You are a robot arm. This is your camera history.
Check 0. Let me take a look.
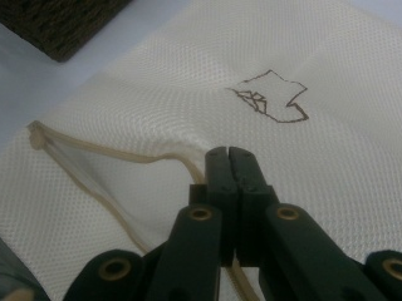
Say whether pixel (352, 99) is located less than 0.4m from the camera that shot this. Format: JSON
{"answer": true}
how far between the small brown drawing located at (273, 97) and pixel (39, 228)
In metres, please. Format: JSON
{"answer_m": 0.226}
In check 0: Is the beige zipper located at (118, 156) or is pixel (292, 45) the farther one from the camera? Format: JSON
{"answer": "pixel (292, 45)"}
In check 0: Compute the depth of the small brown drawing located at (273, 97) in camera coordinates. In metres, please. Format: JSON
{"answer_m": 0.248}
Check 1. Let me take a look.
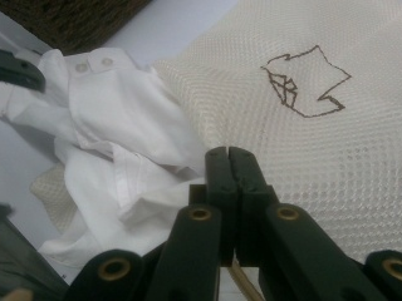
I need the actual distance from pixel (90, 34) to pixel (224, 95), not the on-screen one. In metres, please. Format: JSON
{"answer_m": 0.182}
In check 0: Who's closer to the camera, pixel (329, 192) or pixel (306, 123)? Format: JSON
{"answer": "pixel (329, 192)"}
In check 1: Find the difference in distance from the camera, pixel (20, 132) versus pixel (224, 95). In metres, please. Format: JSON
{"answer_m": 0.091}
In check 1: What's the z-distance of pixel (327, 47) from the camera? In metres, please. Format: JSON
{"answer_m": 0.263}
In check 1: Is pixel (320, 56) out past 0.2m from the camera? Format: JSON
{"answer": true}
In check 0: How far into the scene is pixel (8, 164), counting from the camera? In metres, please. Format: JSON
{"answer_m": 0.225}
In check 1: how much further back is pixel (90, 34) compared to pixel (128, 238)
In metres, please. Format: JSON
{"answer_m": 0.117}
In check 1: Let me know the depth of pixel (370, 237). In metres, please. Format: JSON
{"answer_m": 0.152}
